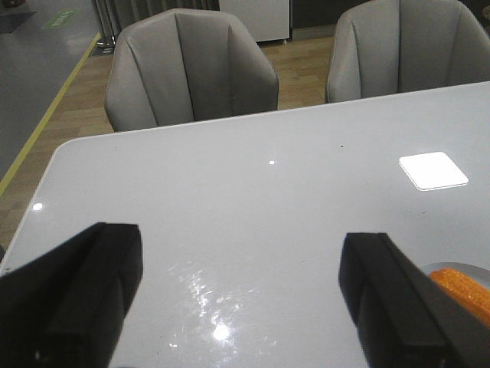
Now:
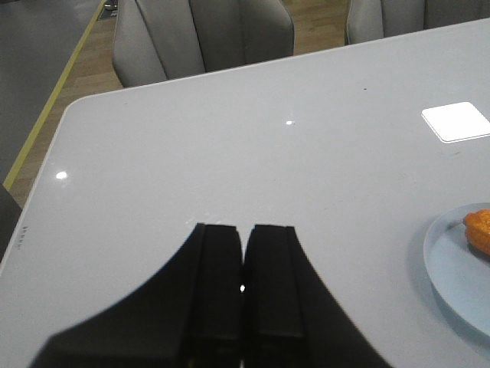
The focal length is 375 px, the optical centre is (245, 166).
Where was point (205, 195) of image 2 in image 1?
[188, 243]
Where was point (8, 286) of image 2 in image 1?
out of view
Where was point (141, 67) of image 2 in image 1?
[132, 112]
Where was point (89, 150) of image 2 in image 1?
[77, 193]
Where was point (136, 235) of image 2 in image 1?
hidden
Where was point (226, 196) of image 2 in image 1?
[208, 245]
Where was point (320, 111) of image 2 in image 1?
[300, 165]
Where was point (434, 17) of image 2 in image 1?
[407, 80]
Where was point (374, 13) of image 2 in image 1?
[352, 74]
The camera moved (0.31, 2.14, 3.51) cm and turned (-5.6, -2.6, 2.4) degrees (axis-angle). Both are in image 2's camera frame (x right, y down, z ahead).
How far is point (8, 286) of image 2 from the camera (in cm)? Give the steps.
Match in image 1: out of view, so can't triangulate
Estimated depth ~ 51.3 cm
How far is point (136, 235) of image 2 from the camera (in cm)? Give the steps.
Match in image 1: hidden, so can't triangulate
Estimated depth ~ 54.3 cm
